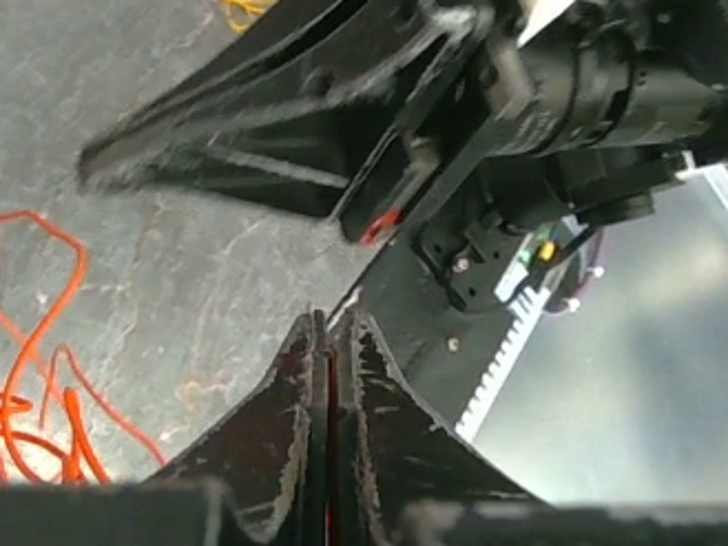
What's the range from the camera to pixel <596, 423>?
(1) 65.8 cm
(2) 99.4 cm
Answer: 1
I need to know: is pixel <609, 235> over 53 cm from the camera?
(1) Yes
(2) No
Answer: 1
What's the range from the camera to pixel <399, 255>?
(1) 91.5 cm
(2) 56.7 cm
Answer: 2
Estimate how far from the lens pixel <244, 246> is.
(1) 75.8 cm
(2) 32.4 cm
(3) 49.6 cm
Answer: 3
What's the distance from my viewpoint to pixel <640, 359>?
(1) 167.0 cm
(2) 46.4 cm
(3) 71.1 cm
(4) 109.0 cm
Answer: 3
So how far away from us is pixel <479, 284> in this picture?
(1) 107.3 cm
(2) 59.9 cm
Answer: 2
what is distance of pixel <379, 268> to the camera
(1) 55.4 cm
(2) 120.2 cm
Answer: 1
